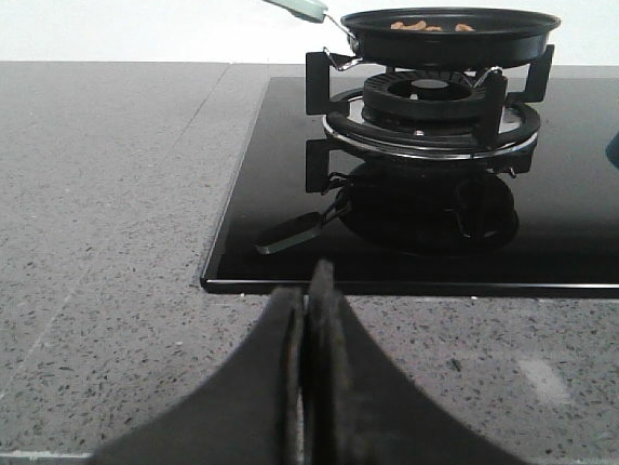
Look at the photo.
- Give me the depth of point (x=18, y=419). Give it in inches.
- about 7 in
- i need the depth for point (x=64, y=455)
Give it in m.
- about 0.17 m
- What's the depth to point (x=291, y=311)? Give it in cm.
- about 11 cm
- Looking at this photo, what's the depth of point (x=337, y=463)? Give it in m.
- about 0.07 m
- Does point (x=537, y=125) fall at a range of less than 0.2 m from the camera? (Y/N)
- N
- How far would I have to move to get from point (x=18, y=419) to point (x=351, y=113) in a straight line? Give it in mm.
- about 336 mm
